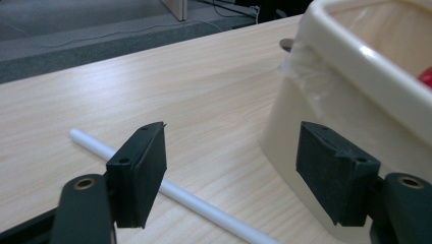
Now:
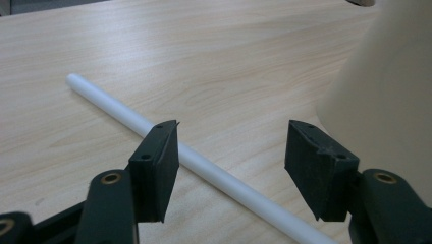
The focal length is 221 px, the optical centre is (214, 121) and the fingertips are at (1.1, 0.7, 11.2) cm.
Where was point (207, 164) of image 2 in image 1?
[179, 189]
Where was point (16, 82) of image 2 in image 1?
[28, 138]
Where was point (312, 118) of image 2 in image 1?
[256, 148]
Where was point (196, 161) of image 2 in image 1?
[170, 188]
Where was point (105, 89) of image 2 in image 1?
[99, 139]
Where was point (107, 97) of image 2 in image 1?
[101, 144]
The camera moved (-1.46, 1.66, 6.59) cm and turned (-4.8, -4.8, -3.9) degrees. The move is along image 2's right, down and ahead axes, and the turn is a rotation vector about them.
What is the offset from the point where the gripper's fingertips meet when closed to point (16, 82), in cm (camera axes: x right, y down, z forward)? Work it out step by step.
Match in image 1: (28, 138)
Lens distortion: small
Corrected for the turn = (28, 138) rotated by (4.8, 4.8, 3.9) degrees = (58, 108)
Parallax in x = 58 - 16 = 42 px
Pixels from centre = 58 - 214 = -156 px
Depth = (focal length * move right - pixels from centre * move ahead) / parallax = (221 * (-1.46) - (-156) * 6.59) / 42 = (-322.66 - (-1028.04)) / 42 = 705.38 / 42 = 16.8 cm
Right of the camera ~ -15.2 cm
Down from the camera ~ -3.0 cm
Offset = (right, down, depth) - fingertips = (-15.2, -3.0, 16.8) - (1.1, 0.7, 11.2) = (-16.3, -3.7, 5.6) cm
If I closed now, would that point be between the fingertips? no
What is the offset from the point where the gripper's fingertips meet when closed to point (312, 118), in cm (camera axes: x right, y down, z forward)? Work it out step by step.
Match in image 1: (256, 148)
Lens distortion: small
Corrected for the turn = (256, 148) rotated by (4.8, 4.8, 3.9) degrees = (274, 133)
Parallax in x = 274 - 312 = -38 px
Pixels from centre = 274 - 214 = 60 px
Depth = (focal length * move right - pixels from centre * move ahead) / parallax = (221 * (-1.46) - 60 * 6.59) / (-38) = (-322.66 - 395.4) / (-38) = -718.06 / (-38) = 18.9 cm
Right of the camera = (x - centre x) * depth / focal length = (312 - 214) * 18.9 / 221 = 8.4 cm
Down from the camera = (y - centre y) * depth / focal length = (118 - 121) * 18.9 / 221 = -0.3 cm
Offset = (right, down, depth) - fingertips = (8.4, -0.3, 18.9) - (1.1, 0.7, 11.2) = (7.3, -1.0, 7.7) cm
If I closed now, would that point be between the fingertips? no
